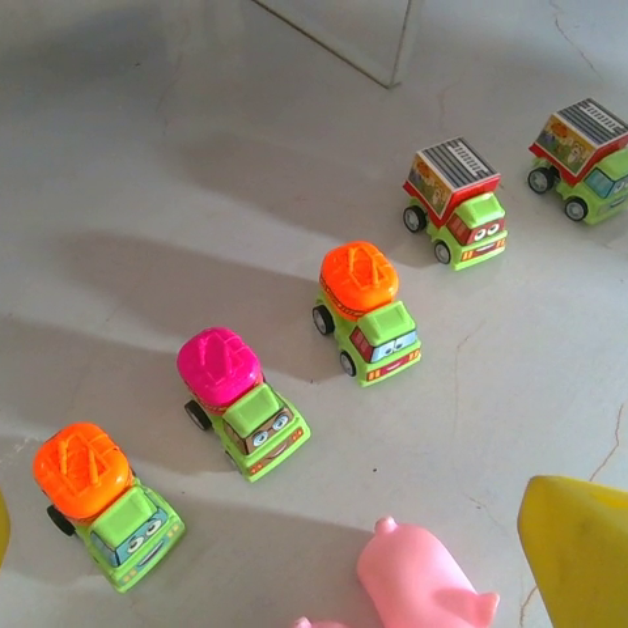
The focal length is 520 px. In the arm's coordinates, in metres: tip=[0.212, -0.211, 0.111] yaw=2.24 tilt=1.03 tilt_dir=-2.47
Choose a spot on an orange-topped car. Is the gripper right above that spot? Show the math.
Orange-topped car: pixel (373, 327)
Going straight down, the gripper lands at: (262, 574)
Error right in the image ≈ 0.041 m
Error up in the image ≈ 0.078 m
Image right, in the arm's axes = (cos(yaw), sin(yaw)) = (cos(2.24), sin(2.24)) = (-0.620, 0.784)
Image up, in the arm's axes = (-sin(yaw), cos(yaw)) = (-0.784, -0.620)
Move = error right × image right + error up × image up = 0.041 × (-0.620, 0.784) + 0.078 × (-0.784, -0.620) = (-0.087, -0.016) m
New position = tip + move = (0.212, -0.211) + (-0.087, -0.016) = (0.125, -0.227) m
Length of the move = √((-0.087)² + (-0.016)²) = 0.088 m
Lined up (within 0.02 m)? 0.088 ≥ 0.02, so no
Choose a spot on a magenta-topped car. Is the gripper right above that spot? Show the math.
Magenta-topped car: pixel (259, 425)
Going straight down, the gripper lands at: (262, 574)
Error right in the image ≈ -0.001 m
Error up in the image ≈ 0.042 m
Image right, in the arm's axes = (cos(yaw), sin(yaw)) = (cos(2.24), sin(2.24)) = (-0.620, 0.784)
Image up, in the arm's axes = (-sin(yaw), cos(yaw)) = (-0.784, -0.620)
Move = error right × image right + error up × image up = -0.001 × (-0.620, 0.784) + 0.042 × (-0.784, -0.620) = (-0.032, -0.027) m
New position = tip + move = (0.212, -0.211) + (-0.032, -0.027) = (0.180, -0.238) m
Length of the move = √((-0.032)² + (-0.027)²) = 0.042 m
Lined up (within 0.02 m)? 0.042 ≥ 0.02, so no
